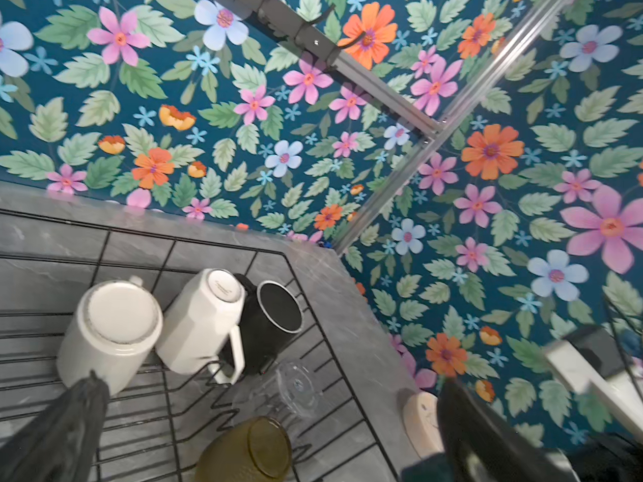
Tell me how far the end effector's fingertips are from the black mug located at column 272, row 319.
0.350 m.
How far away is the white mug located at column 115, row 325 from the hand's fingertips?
0.286 m.
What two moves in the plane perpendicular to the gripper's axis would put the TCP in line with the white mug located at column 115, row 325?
Left 0.147 m; down 0.159 m.
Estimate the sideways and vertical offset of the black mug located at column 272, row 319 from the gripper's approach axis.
Right 0.005 m; down 0.229 m.
